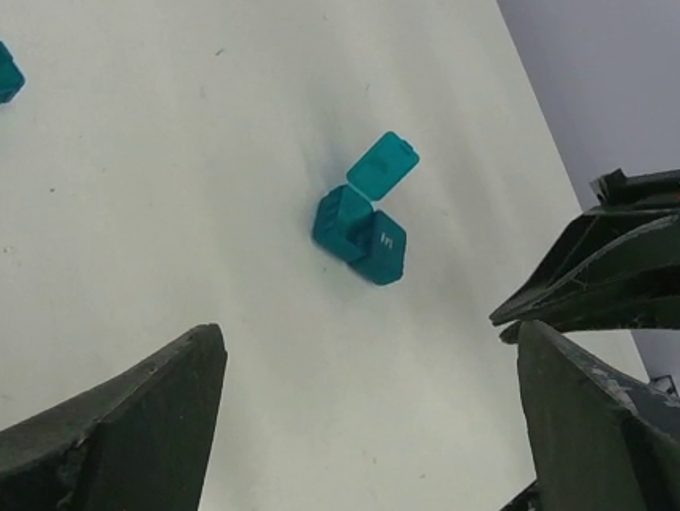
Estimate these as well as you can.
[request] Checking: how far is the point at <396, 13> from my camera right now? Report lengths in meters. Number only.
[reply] 0.543
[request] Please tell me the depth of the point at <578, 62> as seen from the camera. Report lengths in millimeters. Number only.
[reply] 771
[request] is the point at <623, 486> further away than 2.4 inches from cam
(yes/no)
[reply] yes
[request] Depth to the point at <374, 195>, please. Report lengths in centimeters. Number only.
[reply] 36.9
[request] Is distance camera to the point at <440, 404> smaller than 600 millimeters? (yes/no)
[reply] yes
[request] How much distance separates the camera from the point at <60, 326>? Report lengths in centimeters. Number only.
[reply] 23.5
